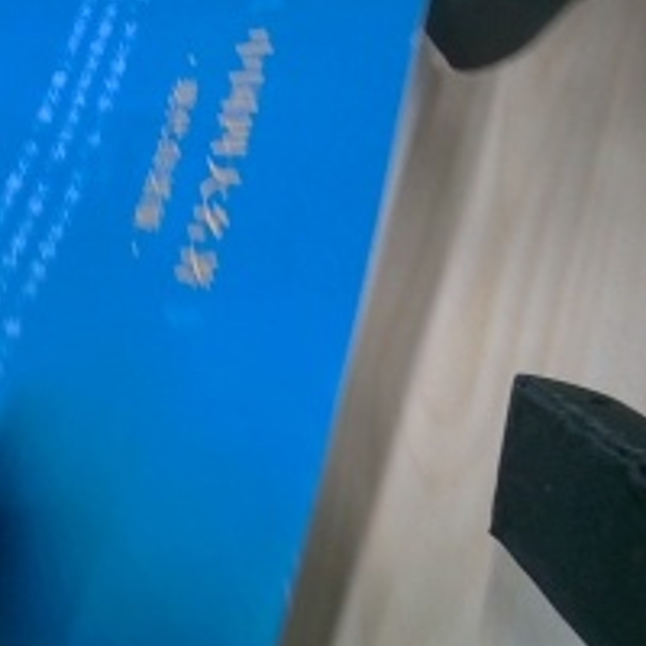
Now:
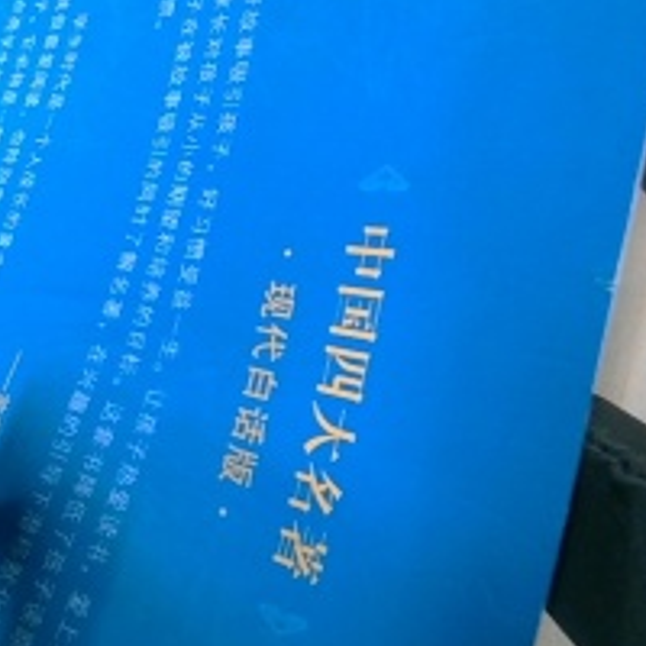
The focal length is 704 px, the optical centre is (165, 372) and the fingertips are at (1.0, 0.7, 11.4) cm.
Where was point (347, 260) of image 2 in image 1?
[236, 56]
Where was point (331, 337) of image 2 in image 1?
[223, 111]
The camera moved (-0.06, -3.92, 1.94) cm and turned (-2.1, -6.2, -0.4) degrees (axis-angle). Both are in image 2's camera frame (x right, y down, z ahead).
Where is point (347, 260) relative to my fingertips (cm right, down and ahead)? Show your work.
In image 1: (236, 56)
Lens distortion: small
With the camera's turn undone = (236, 56) rotated by (2.1, 6.2, 0.4) degrees = (318, 19)
Parallax in y = 19 - 260 = -241 px
Pixels from centre = 19 - 372 = -353 px
Depth = (focal length · move down - pixels from centre · move ahead) / parallax = (704 · (-3.92) - (-353) · 1.94) / (-241) = (-2759.68 - (-684.82)) / (-241) = -2074.86 / (-241) = 8.6 cm
Right of the camera = (x - centre x) · depth / focal length = (347 - 165) · 8.6 / 704 = 2.2 cm
Down from the camera = (y - centre y) · depth / focal length = (260 - 372) · 8.6 / 704 = -1.4 cm
From the fingertips = (right, down, depth) - fingertips = (2.2, -1.4, 8.6) - (1.0, 0.7, 11.4) = (1.2, -2.1, -2.8) cm
Between the fingers? no
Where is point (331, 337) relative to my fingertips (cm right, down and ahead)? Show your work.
In image 1: (223, 111)
Lens distortion: small
With the camera's turn undone = (223, 111) rotated by (2.1, 6.2, 0.4) degrees = (304, 78)
Parallax in y = 78 - 337 = -259 px
Pixels from centre = 78 - 372 = -294 px
Depth = (focal length · move down - pixels from centre · move ahead) / parallax = (704 · (-3.92) - (-294) · 1.94) / (-259) = (-2759.68 - (-570.36)) / (-259) = -2189.32 / (-259) = 8.5 cm
Right of the camera = (x - centre x) · depth / focal length = (331 - 165) · 8.5 / 704 = 2.0 cm
Down from the camera = (y - centre y) · depth / focal length = (337 - 372) · 8.5 / 704 = -0.4 cm
From the fingertips = (right, down, depth) - fingertips = (2.0, -0.4, 8.5) - (1.0, 0.7, 11.4) = (1.0, -1.1, -2.9) cm
Between the fingers? no
